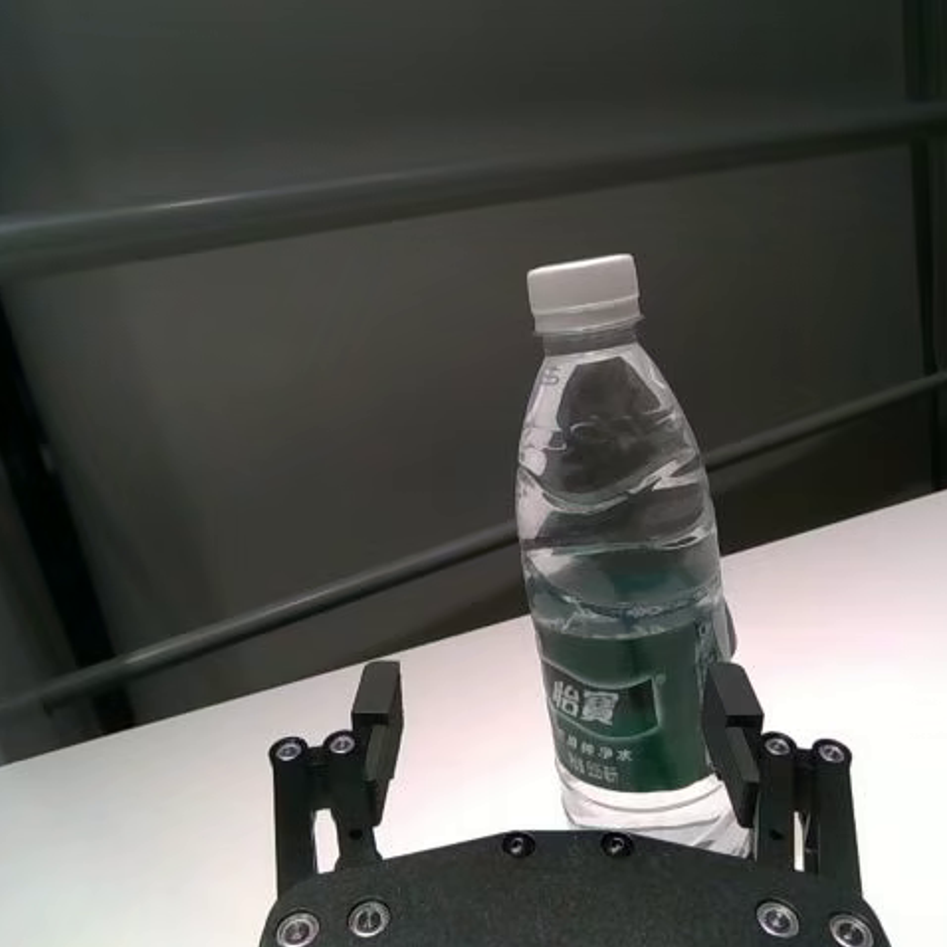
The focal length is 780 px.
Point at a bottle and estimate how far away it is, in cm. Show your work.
Position in the image: (623, 613)
Endpoints: (573, 265), (664, 824)
Size in pixels = √((664 − 573)² + (824 − 265)²) = 566 px
Physical size ≈ 16.9 cm
Distance = focal length × physical size ÷ size in pixels = 780 × 16.9 ÷ 566 = 23.3 cm
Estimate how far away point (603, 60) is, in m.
0.90
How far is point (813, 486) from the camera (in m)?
1.14
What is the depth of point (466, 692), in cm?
43.3
